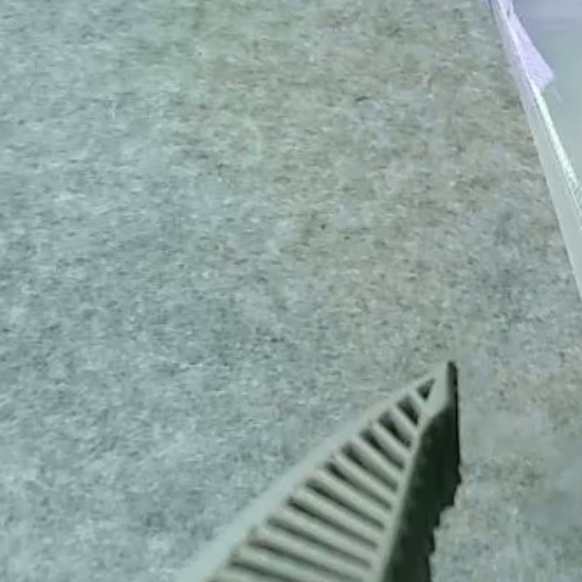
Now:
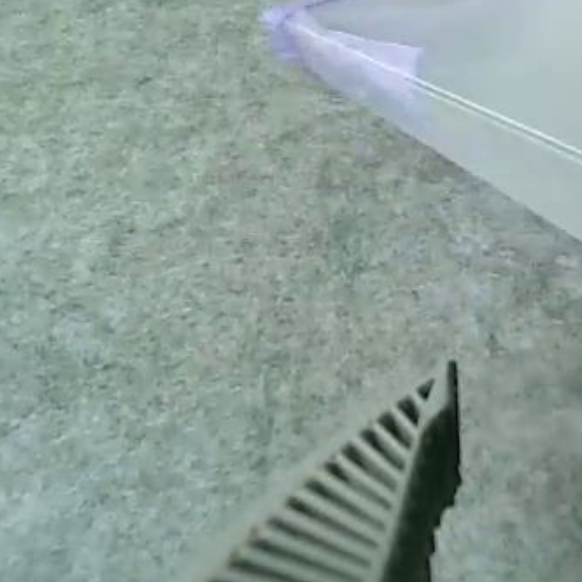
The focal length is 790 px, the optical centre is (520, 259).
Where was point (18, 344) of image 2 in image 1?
[203, 297]
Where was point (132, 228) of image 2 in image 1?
[324, 224]
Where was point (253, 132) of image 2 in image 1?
[448, 169]
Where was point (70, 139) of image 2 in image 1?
[287, 131]
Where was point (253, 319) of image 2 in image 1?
[412, 336]
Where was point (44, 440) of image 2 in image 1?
[206, 389]
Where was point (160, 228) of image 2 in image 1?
[348, 232]
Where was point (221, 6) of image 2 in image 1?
[443, 51]
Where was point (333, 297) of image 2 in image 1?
[489, 336]
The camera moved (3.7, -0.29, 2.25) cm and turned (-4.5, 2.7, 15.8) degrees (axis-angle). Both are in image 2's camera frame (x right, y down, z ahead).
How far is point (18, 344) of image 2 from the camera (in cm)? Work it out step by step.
In image 1: (203, 297)
Lens distortion: small
Without the rotation = (203, 297) rotated by (4.5, -2.7, -15.8) degrees = (175, 327)
Disparity in x = 175 - 18 = 157 px
Pixels from centre = 175 - 520 = -345 px
Depth = (focal length * move right - pixels from centre * move ahead) / disparity = (790 * 3.7 - (-345) * 2.25) / 157 = (2923 - (-776.25)) / 157 = 3699.25 / 157 = 23.6 cm
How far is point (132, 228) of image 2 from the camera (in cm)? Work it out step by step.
In image 1: (324, 224)
Lens distortion: small
Without the rotation = (324, 224) rotated by (4.5, -2.7, -15.8) degrees = (273, 222)
Disparity in x = 273 - 132 = 141 px
Pixels from centre = 273 - 520 = -247 px
Depth = (focal length * move right - pixels from centre * move ahead) / disparity = (790 * 3.7 - (-247) * 2.25) / 141 = (2923 - (-555.75)) / 141 = 3478.75 / 141 = 24.7 cm
